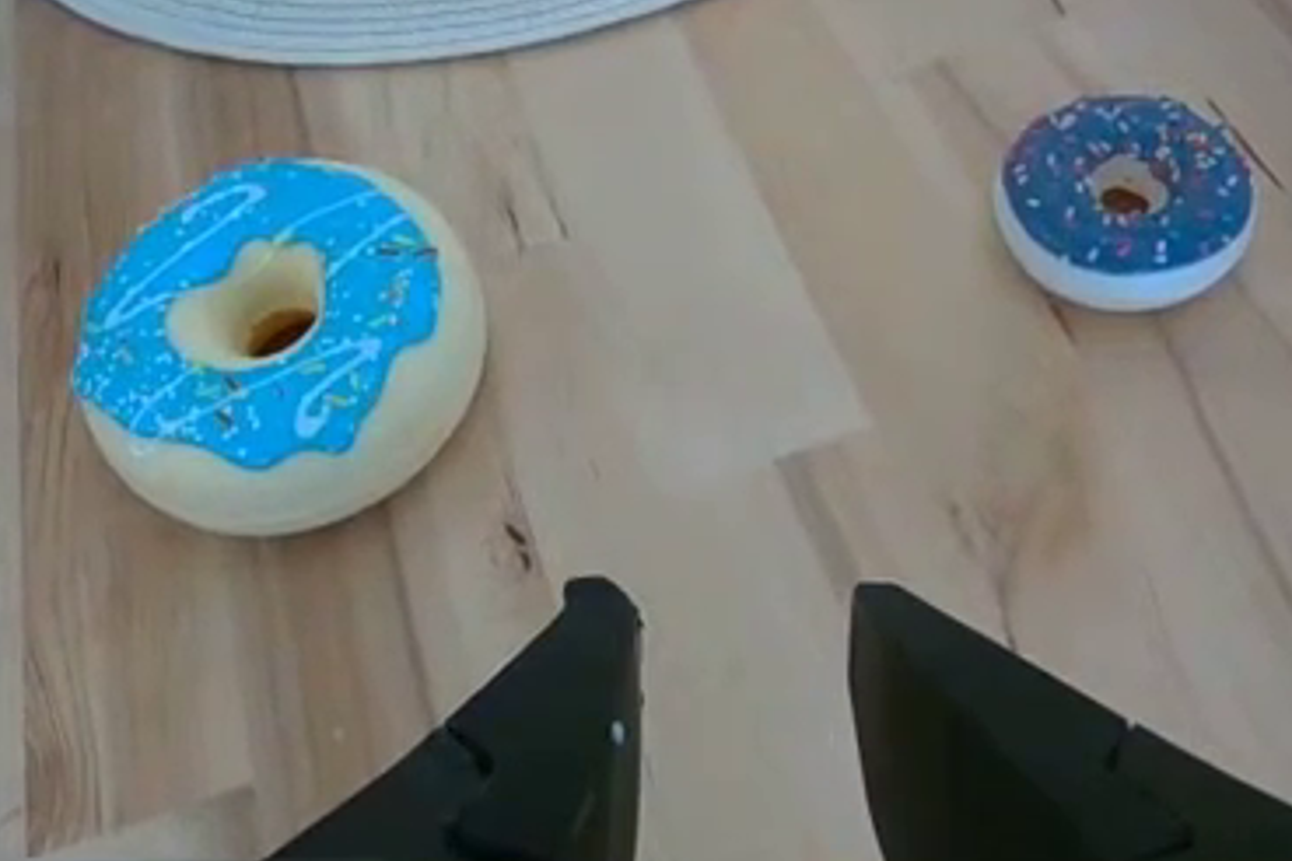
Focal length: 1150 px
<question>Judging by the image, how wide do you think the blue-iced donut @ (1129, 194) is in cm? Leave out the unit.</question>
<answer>4.6</answer>
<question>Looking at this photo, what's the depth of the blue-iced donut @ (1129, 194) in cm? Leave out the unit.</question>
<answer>22.5</answer>
